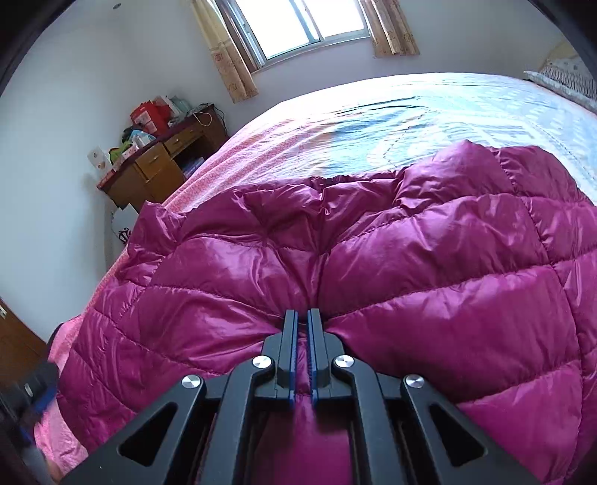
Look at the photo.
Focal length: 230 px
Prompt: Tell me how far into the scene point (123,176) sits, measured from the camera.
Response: Roughly 1036 millimeters.

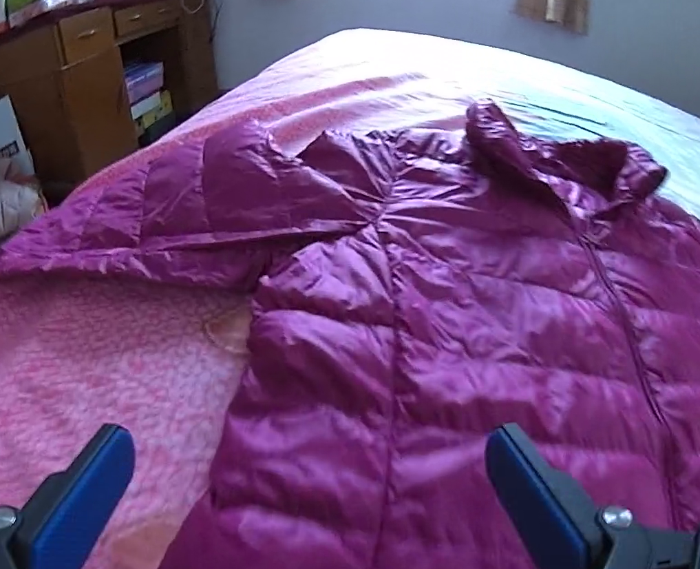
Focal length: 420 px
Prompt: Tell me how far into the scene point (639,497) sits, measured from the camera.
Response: Roughly 123 millimeters.

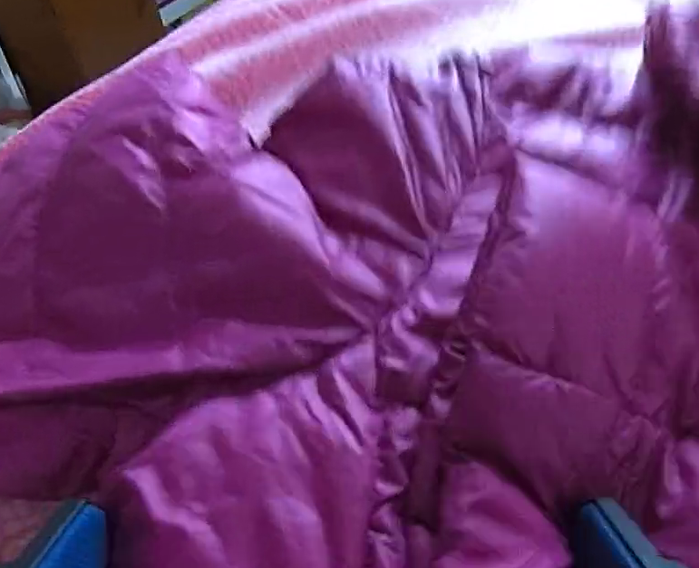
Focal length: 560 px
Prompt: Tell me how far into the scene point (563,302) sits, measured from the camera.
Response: Roughly 110 millimeters.

